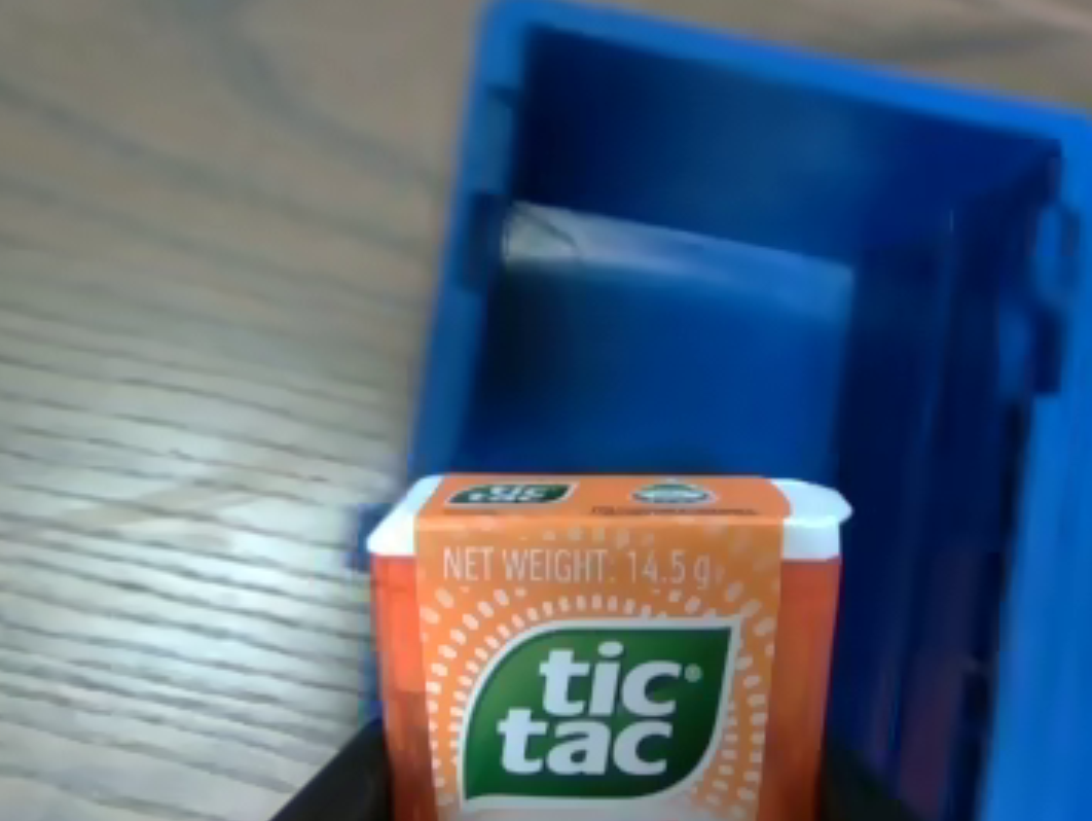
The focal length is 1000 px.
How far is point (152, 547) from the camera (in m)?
0.214
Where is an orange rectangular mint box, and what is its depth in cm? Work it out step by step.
Location: (609, 603)
Edge pixels: (387, 723), (822, 723)
Apparent span = 822 - 387 = 435 px
True span ≈ 3.5 cm
Distance from the camera = focal length * true span / apparent span = 1000 * 3.5 / 435 = 8.0 cm
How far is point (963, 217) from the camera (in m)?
0.186
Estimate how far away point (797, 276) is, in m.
0.232
